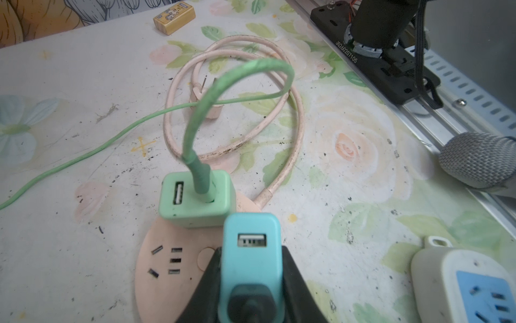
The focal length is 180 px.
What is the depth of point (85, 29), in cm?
28.9
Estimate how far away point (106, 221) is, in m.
0.168
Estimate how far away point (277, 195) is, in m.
0.177
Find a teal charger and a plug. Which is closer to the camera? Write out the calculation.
Teal charger: at (251, 301), depth ≈ 6.8 cm
Plug: at (190, 209), depth ≈ 9.9 cm
Comparison: 6.8 < 9.9
Closer: teal charger
